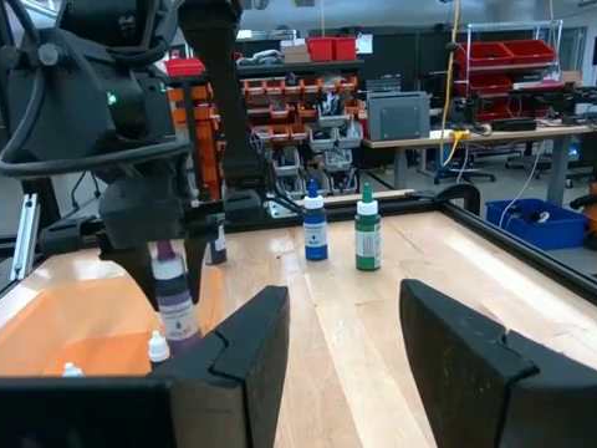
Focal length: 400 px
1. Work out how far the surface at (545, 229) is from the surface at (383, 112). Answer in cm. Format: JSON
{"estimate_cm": 122.8}
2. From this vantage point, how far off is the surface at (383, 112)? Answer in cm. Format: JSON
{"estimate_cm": 221.8}
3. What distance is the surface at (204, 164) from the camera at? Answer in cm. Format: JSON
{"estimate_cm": 249.0}
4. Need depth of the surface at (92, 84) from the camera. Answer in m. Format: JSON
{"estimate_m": 0.239}
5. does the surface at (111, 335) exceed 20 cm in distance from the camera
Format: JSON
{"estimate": true}
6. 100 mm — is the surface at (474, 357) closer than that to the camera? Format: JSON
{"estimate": true}
